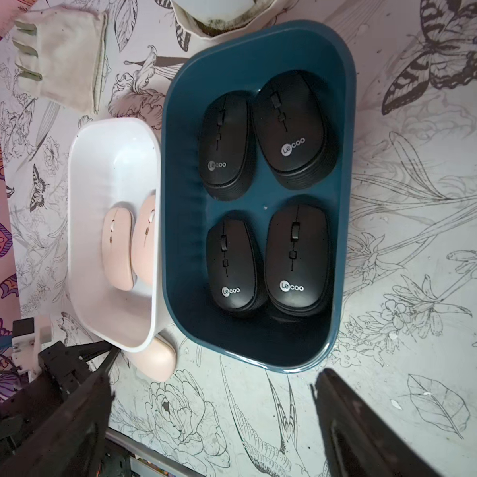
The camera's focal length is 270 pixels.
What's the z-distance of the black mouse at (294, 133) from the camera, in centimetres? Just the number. 22.4
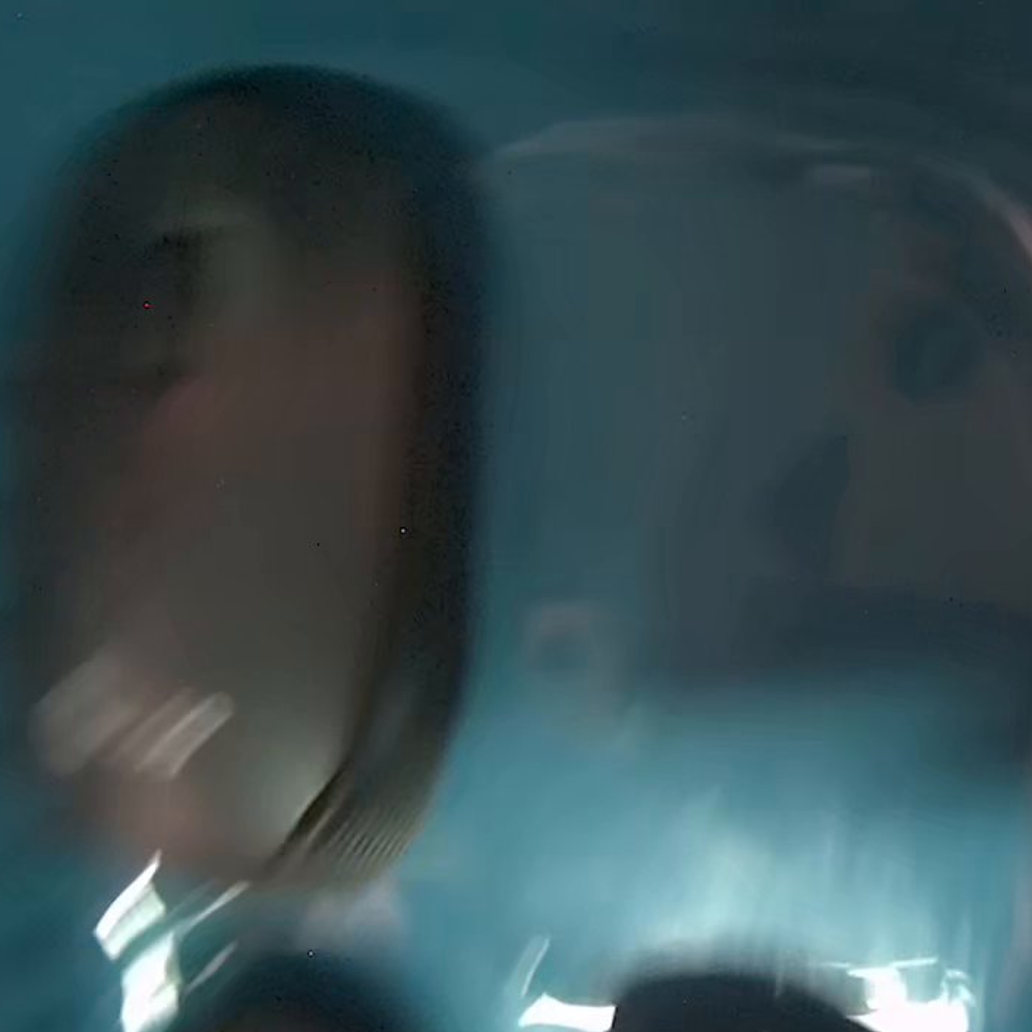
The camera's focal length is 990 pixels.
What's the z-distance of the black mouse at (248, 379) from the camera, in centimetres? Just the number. 11.2
